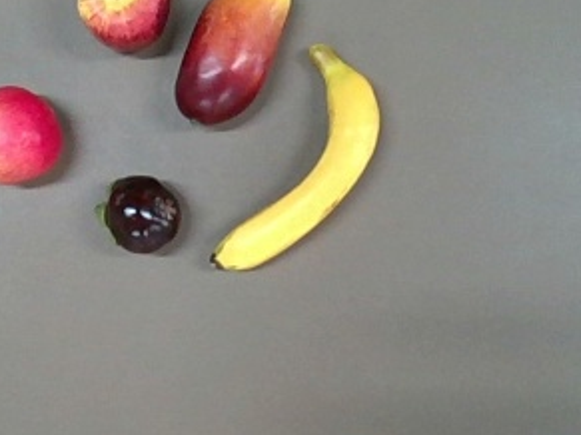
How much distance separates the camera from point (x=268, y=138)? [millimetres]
638

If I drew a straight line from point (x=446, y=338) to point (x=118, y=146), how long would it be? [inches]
12.2

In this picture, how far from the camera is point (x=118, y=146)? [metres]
0.633

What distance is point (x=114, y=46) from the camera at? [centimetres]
59.3

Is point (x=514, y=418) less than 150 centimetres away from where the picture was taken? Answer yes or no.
yes

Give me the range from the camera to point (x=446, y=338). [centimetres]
64.4

